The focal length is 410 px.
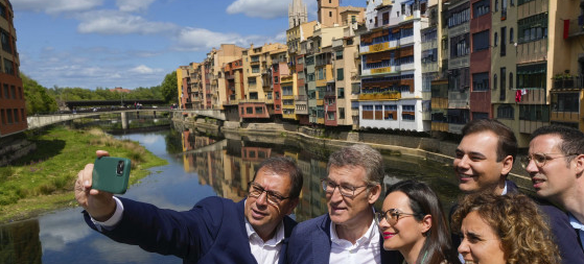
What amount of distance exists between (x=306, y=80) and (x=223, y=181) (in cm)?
2236

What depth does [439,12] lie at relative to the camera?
29.2m

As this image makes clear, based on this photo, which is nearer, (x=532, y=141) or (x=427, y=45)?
(x=532, y=141)

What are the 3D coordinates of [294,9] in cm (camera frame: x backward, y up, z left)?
(-7319, 2190, -39)

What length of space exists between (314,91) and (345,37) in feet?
25.9

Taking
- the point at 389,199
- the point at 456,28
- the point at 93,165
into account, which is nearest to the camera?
the point at 93,165

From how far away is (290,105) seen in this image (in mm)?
52028

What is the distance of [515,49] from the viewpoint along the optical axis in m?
21.8

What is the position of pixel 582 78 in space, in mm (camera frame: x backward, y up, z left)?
(-18505, 2445, -13325)

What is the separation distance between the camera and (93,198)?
88.9 inches

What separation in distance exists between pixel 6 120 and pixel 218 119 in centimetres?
4375

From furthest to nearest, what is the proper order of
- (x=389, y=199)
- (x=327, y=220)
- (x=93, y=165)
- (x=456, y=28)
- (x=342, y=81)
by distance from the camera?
(x=342, y=81) > (x=456, y=28) > (x=327, y=220) > (x=389, y=199) > (x=93, y=165)

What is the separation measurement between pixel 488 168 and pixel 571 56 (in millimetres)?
20543

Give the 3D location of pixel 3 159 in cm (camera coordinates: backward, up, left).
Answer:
(-2599, -172, 1825)

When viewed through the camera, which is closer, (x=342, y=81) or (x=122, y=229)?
(x=122, y=229)

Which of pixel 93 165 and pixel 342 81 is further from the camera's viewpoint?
pixel 342 81

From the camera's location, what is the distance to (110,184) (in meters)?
2.11

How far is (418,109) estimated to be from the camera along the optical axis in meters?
31.7

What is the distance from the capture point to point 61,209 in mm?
19531

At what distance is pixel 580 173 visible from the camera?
2.96 meters

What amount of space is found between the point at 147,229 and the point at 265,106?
2221 inches

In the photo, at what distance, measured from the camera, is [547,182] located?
9.89ft

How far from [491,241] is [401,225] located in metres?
0.62
